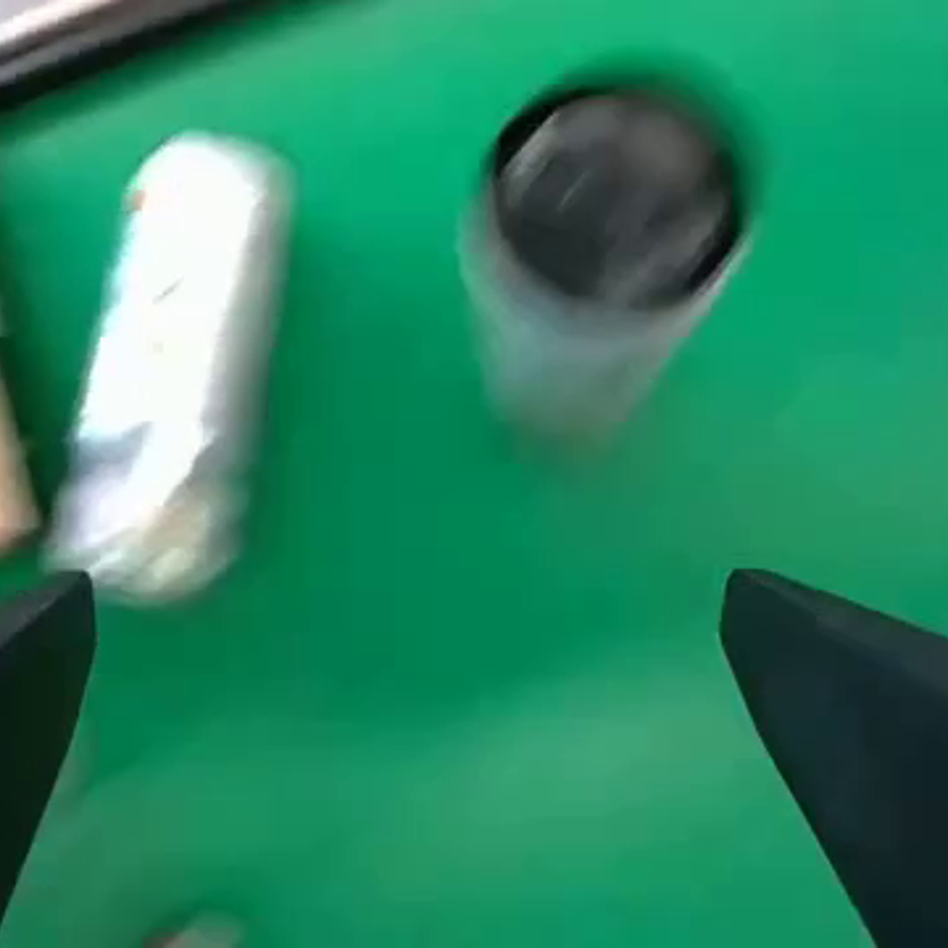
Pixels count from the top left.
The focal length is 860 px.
Prompt: How far should the jaws open to grab the dark lid? Reply in plain English.
Response: 6 cm, roughly.

Prompt: So how far away from us is the dark lid in this picture? Reply in plain English.
Response: It's about 20 cm away.

